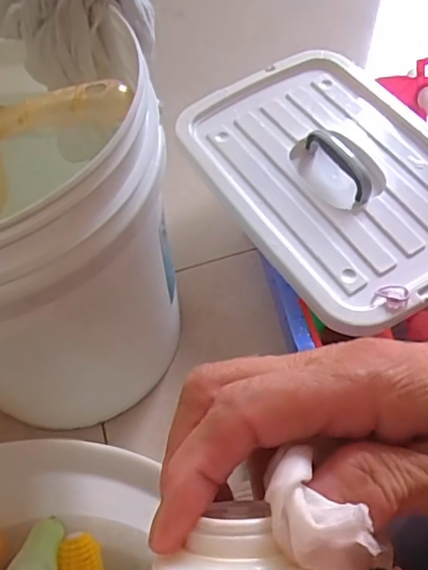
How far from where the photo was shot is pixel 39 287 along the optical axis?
36.6 centimetres

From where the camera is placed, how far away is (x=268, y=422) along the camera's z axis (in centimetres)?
14.9

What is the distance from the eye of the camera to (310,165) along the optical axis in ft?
2.267

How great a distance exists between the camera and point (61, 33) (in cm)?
42.9

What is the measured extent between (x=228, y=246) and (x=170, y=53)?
0.429 meters

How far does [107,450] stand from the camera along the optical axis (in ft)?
1.533

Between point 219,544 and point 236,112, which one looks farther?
point 236,112

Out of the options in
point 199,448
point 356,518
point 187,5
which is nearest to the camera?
point 356,518

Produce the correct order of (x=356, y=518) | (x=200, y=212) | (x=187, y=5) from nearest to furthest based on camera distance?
1. (x=356, y=518)
2. (x=200, y=212)
3. (x=187, y=5)

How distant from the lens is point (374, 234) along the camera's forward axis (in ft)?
2.024

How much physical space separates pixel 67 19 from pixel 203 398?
1.197ft

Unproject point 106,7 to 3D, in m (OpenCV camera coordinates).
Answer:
(-0.083, -0.215, 0.426)

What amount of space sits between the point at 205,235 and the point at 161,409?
26.5 centimetres

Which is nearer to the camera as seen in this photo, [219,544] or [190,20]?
[219,544]

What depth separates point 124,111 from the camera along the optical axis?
386mm

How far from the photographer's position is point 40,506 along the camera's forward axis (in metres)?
0.510

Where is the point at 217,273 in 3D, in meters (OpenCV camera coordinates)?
(0.005, -0.016, 0.730)

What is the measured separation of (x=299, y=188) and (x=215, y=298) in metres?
0.181

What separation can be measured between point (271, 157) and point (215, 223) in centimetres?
14.7

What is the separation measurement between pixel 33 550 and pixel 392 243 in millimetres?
488

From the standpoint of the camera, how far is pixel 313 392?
15.0 centimetres

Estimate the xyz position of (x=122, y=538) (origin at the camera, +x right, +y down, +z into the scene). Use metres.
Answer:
(-0.092, 0.257, 0.536)

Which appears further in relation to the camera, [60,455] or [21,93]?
[21,93]
